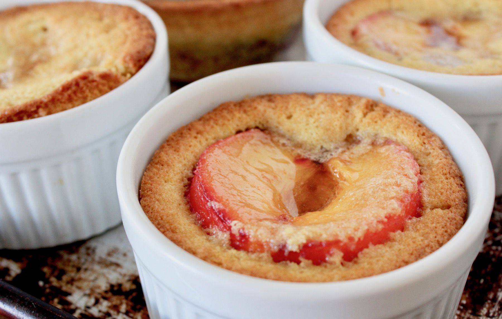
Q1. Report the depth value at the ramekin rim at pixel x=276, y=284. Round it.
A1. 17 centimeters

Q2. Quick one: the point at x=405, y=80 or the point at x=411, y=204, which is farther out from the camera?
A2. the point at x=405, y=80

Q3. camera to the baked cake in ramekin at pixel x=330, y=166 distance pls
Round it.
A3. 22 centimeters

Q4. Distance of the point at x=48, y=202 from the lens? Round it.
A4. 23 centimeters

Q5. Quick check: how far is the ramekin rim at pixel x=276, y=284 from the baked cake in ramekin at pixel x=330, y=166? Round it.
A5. 6 centimeters

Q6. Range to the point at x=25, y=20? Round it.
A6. 27 centimeters

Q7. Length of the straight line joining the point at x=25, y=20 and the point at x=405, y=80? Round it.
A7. 13 centimeters

